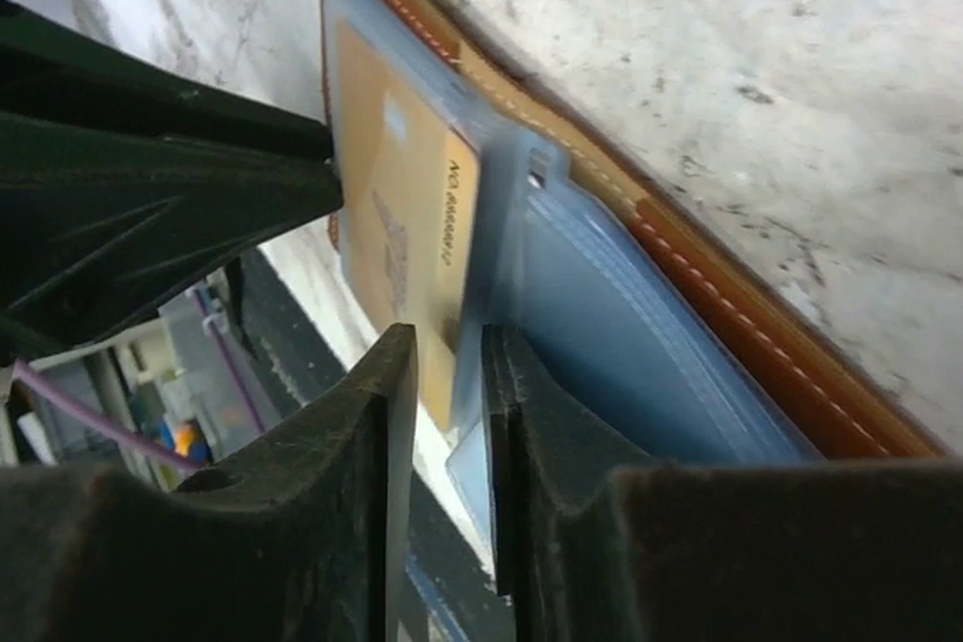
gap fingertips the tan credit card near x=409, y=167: 0.04 m
